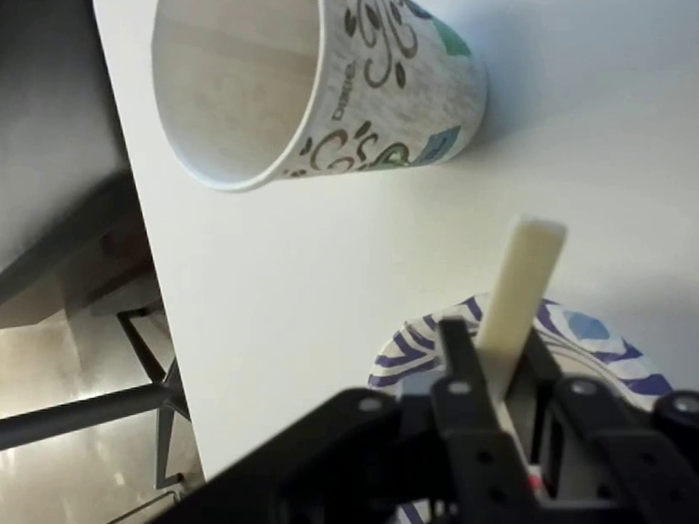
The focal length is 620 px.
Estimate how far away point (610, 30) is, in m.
0.233
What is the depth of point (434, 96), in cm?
23.2
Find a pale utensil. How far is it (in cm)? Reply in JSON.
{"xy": [523, 283], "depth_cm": 14.5}
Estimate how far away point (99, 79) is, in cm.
96.0
